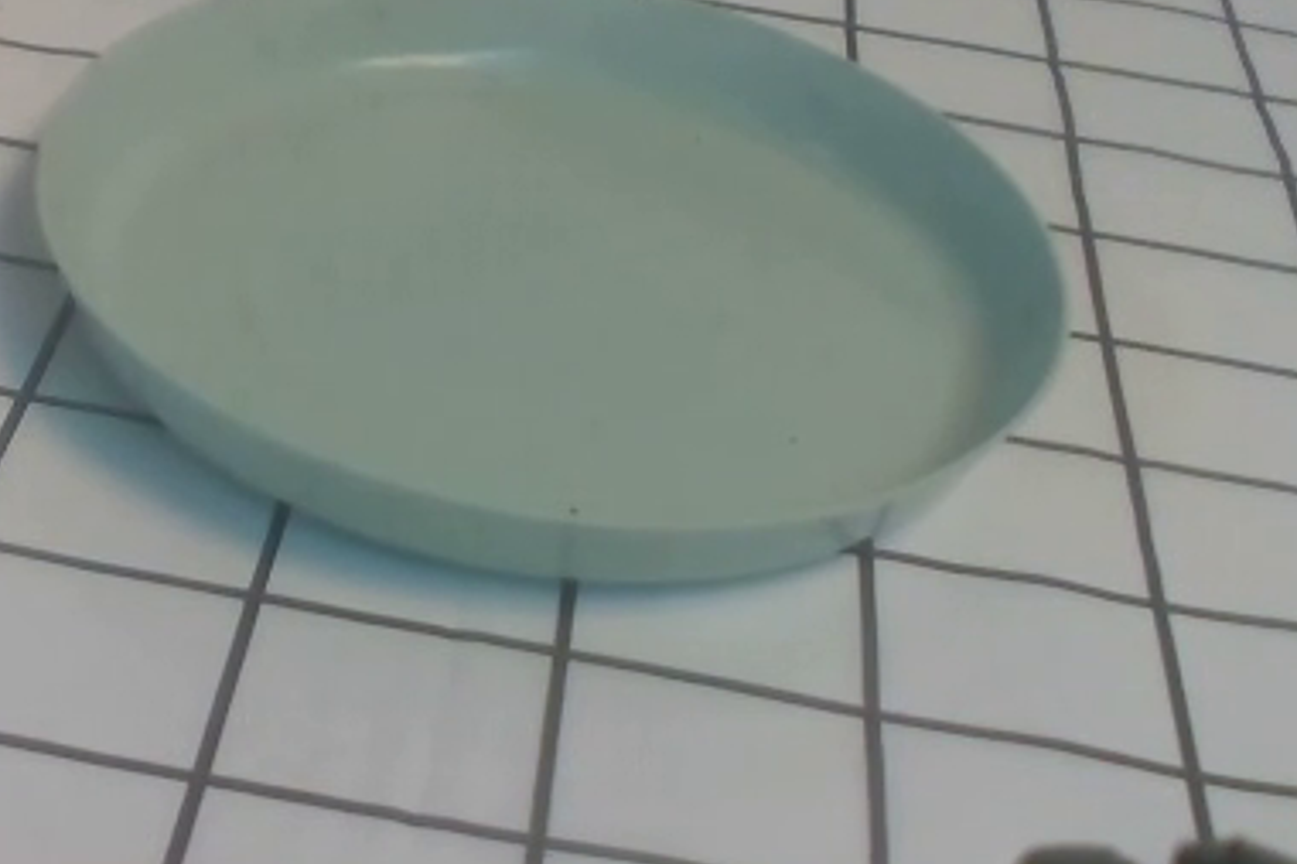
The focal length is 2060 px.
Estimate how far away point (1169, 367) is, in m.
0.410
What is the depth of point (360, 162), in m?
0.429
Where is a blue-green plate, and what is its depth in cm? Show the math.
Location: (520, 271)
Edges: (37, 188), (1053, 364)
Apparent size = √((1053 - 37)² + (364 - 188)²) = 1031 px
Actual size ≈ 18.7 cm
Depth = focal length · actual size / apparent size = 2060 · 18.7 / 1031 = 37.4 cm
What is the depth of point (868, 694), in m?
0.333
